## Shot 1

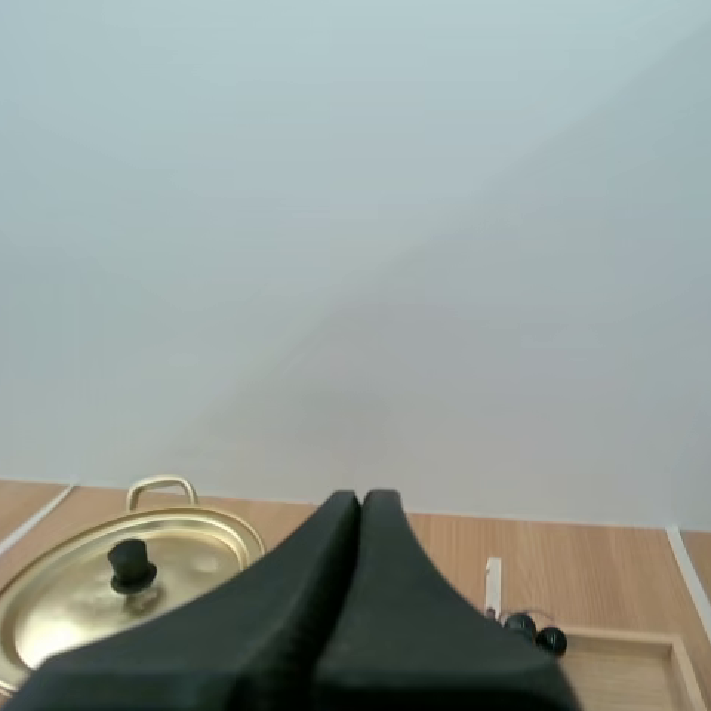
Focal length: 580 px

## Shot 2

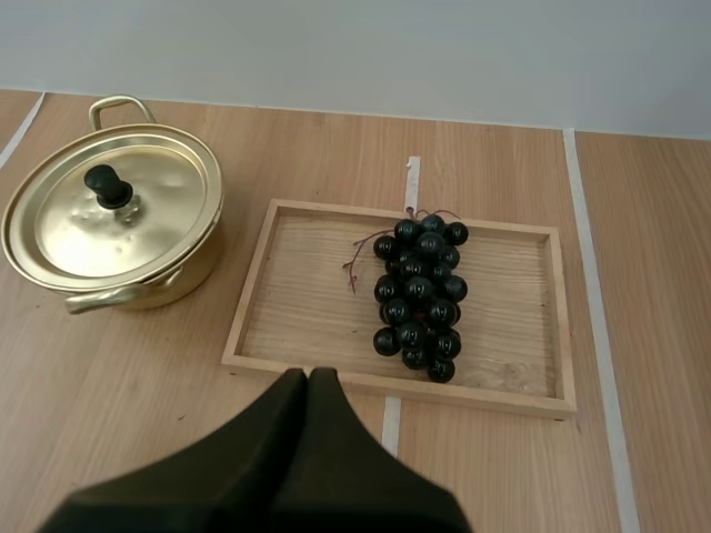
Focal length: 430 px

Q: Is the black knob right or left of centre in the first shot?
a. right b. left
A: b. left
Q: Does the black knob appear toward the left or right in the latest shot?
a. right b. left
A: b. left
